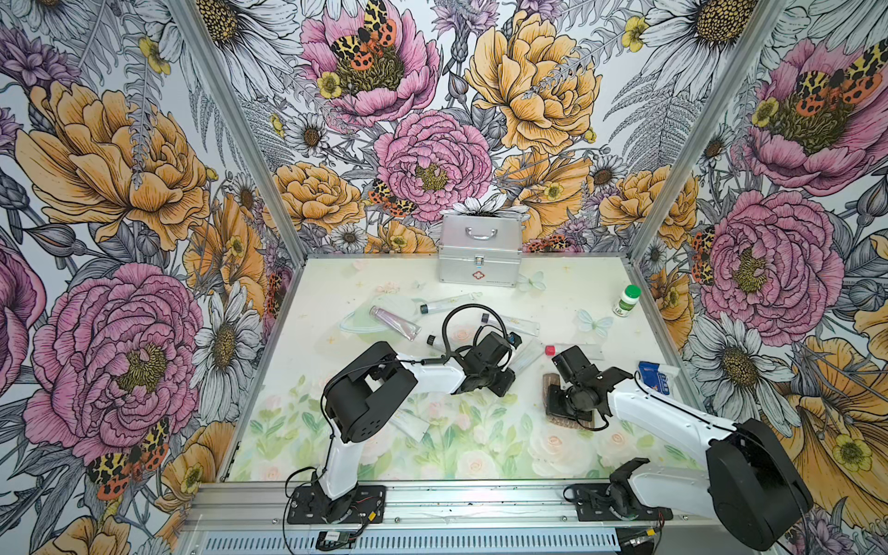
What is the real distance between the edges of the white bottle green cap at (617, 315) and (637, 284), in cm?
10.8
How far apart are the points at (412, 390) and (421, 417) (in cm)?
38.8
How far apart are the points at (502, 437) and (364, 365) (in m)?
0.470
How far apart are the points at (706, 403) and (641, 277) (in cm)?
46.4
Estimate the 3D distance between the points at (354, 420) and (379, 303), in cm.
63.9
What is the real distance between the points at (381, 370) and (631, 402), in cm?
41.0
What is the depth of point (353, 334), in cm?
103.4
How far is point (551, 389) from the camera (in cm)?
80.0
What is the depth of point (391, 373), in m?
0.554
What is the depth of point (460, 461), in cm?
81.1
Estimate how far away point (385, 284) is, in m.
1.157
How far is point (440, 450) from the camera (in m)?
0.828
